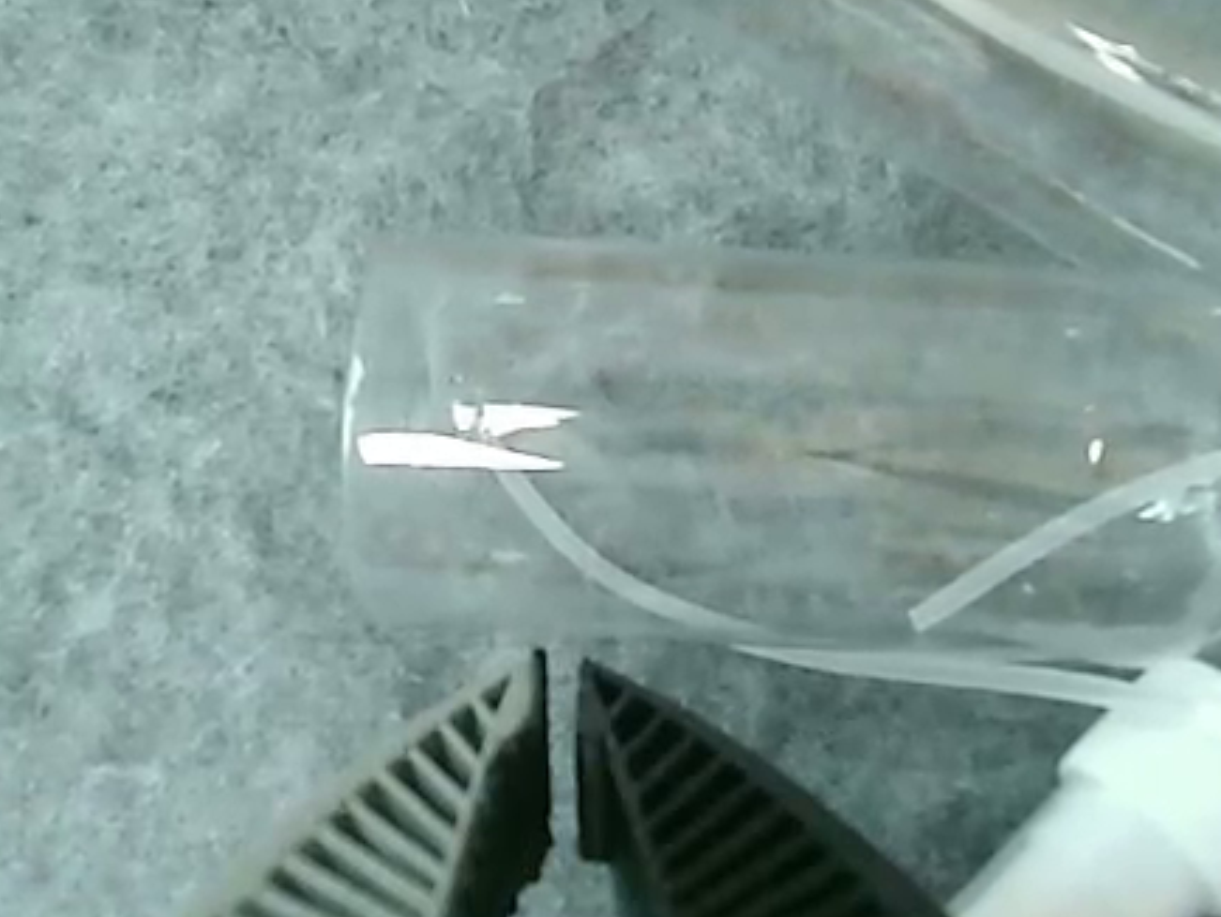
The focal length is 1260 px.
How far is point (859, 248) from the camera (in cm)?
16.3
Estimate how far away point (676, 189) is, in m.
0.167
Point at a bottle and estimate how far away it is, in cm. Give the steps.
Location: (611, 437)
Edge pixels: (899, 644), (917, 265)
Apparent size = √((917 − 899)² + (644 − 265)²) = 379 px
Real size ≈ 4.8 cm
Depth = focal length × real size / apparent size = 1260 × 4.8 / 379 = 16.0 cm
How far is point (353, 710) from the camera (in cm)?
16.1
